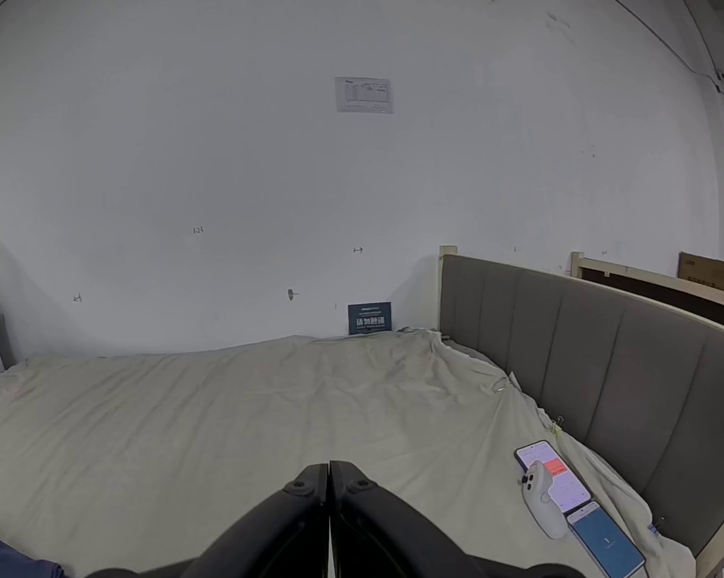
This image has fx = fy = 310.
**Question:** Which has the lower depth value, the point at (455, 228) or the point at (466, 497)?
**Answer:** point at (466, 497)

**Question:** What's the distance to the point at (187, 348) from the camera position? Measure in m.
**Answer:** 1.13

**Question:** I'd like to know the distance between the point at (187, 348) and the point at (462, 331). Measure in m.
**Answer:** 1.07

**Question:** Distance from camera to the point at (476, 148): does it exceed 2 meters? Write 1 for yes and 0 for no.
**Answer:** 0

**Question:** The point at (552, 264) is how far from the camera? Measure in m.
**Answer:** 1.41

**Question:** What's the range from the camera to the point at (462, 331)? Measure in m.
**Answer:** 0.99

